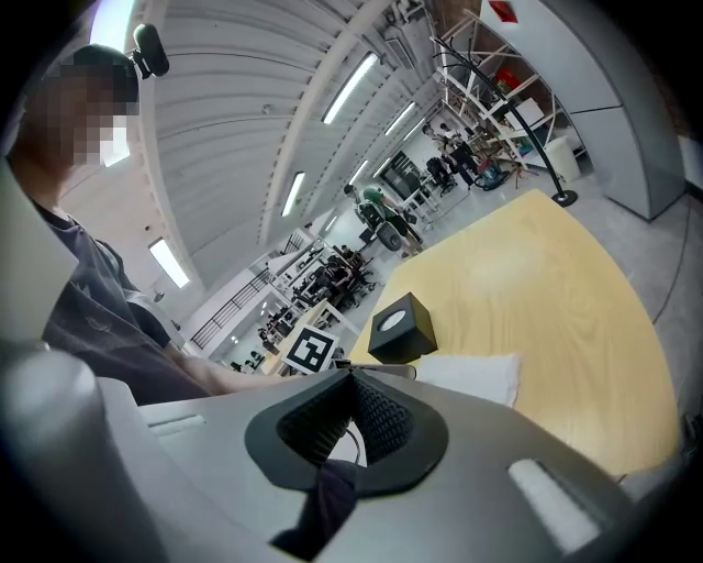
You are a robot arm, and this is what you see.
### Looking at this photo, what's the depth of pixel (275, 181)?
2.69 metres

### Looking at this photo, what's the depth of pixel (353, 313)?
3.26 metres

### Looking at this photo, what's the depth of pixel (461, 233)?
0.48 metres

